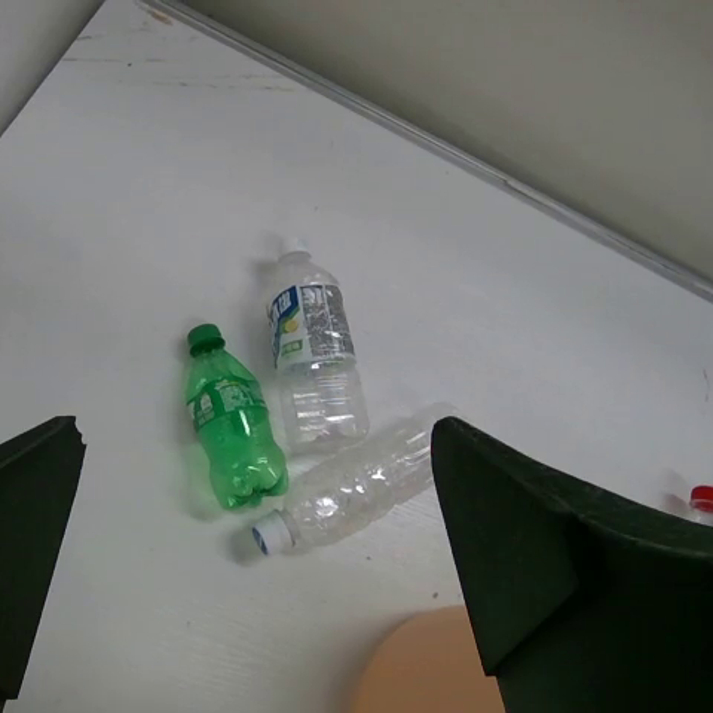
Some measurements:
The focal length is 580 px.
Input: How much further along its pointing direction must the tool tip go to reach the level of the green bottle in mm? Digits only.
Output: 187
Input: What's the left-right separation from the fingertips to the green bottle in mm? Digits only. Count right as positive.
Output: -35
